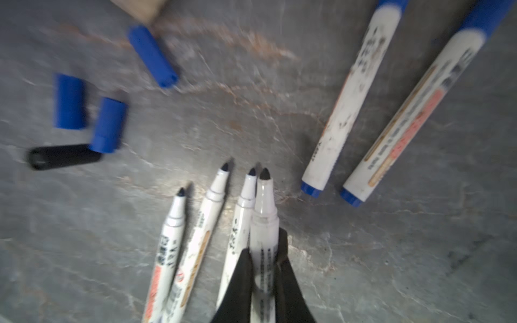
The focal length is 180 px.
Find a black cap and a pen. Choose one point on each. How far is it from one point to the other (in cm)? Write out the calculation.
Black cap: pixel (51, 157), depth ≈ 10.8 cm
Pen: pixel (173, 228), depth ≈ 12.2 cm
Difference across the image ≈ 8.0 cm
Depth difference = 12.2 - 10.8 = 1.4 cm
Straight-line distance = √(difference across the image² + depth difference²) = √(8.0² + 1.4²) = 8.1 cm
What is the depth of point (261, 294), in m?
0.079
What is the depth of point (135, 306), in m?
0.147
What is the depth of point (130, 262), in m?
0.143
